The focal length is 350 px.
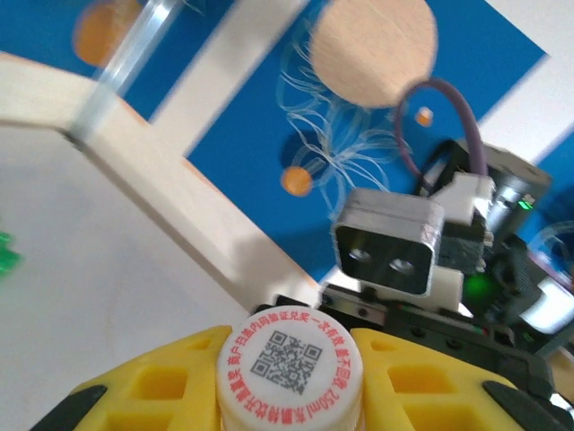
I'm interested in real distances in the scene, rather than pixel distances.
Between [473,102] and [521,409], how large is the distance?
724 millimetres

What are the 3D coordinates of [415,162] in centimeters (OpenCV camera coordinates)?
(24.9, -10.1, 68.4)

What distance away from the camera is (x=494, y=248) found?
0.696 feet

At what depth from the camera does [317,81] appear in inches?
28.28

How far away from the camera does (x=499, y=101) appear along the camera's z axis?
2.138 ft

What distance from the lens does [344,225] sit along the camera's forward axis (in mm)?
142

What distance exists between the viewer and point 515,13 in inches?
24.69

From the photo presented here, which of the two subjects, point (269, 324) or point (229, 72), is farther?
point (229, 72)

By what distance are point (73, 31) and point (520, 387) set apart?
0.809 m

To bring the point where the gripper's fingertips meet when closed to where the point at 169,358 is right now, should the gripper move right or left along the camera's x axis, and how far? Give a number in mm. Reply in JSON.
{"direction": "left", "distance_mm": 26}

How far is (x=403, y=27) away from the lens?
0.667 meters

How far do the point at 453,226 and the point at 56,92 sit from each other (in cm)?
82.8

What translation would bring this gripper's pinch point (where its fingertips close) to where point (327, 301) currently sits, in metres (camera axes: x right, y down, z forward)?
(0.020, 0.012, 0.100)

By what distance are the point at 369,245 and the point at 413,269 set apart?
2.0 cm

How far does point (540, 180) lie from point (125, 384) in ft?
0.746

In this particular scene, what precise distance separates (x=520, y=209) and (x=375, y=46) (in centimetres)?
58.2

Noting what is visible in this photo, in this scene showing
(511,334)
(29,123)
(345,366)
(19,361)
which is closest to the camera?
(345,366)

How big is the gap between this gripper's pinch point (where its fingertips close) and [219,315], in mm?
597

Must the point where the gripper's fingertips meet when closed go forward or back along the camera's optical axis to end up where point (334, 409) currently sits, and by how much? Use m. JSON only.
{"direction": "back", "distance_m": 0.031}

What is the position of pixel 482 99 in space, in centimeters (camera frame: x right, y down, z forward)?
(36.5, -21.7, 65.7)

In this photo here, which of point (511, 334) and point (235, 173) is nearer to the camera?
point (511, 334)

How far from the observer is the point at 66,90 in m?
0.728

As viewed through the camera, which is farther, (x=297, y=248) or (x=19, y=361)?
(x=297, y=248)

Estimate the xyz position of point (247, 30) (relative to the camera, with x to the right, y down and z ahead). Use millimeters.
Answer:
(-82, -385, 731)

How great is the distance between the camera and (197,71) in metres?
0.763

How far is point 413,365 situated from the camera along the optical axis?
0.231 ft

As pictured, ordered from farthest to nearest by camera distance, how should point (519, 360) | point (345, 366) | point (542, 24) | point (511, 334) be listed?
point (542, 24) → point (511, 334) → point (519, 360) → point (345, 366)
